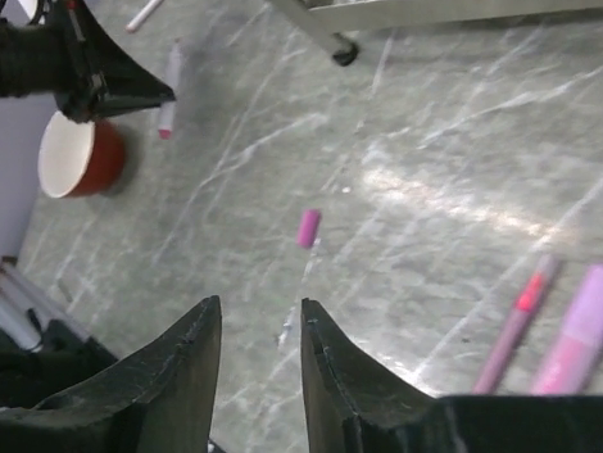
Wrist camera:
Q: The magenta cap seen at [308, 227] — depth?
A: 42.4 centimeters
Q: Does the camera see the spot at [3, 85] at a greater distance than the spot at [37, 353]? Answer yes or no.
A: No
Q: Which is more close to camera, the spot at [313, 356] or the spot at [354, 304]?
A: The spot at [313, 356]
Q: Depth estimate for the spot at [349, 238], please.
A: 40.7 centimeters
